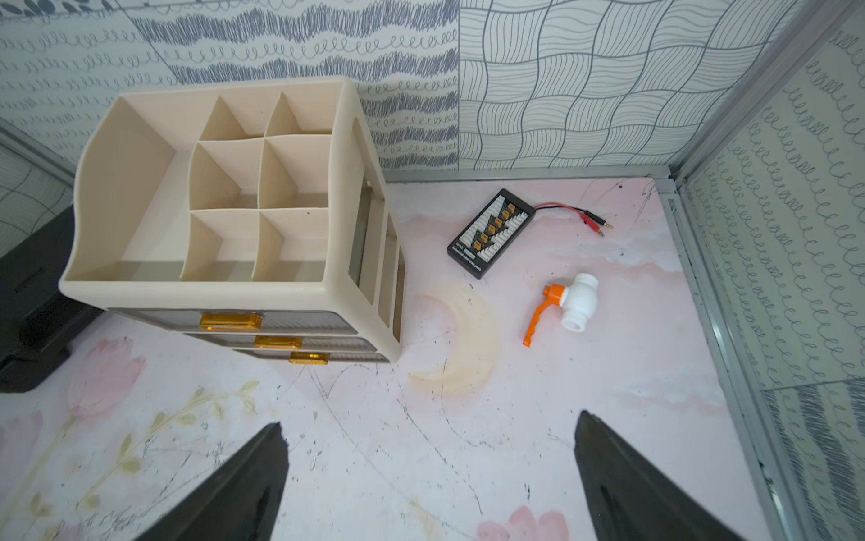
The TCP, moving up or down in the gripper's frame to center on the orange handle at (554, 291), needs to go 130 mm down.
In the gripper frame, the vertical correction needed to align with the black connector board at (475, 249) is 101 mm down.
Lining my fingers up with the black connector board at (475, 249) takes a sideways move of 71 mm to the right.
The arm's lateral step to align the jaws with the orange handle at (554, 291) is 172 mm to the right.
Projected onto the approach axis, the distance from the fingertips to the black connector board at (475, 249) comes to 371 mm.
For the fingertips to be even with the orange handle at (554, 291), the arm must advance 300 mm.
